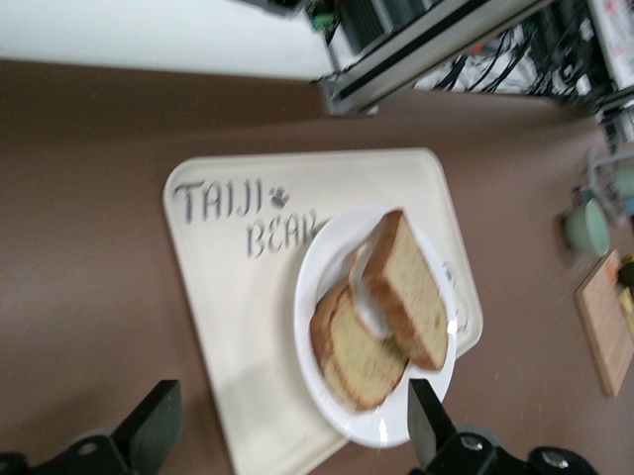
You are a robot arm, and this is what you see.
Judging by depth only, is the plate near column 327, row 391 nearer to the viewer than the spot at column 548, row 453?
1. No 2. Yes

1

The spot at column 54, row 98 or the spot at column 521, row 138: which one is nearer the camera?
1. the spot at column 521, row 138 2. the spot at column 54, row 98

2

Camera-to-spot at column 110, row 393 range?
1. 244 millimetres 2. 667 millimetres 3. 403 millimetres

1

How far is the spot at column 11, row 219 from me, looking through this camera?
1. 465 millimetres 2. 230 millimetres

2

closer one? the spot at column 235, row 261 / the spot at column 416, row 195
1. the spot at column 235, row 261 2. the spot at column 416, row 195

1

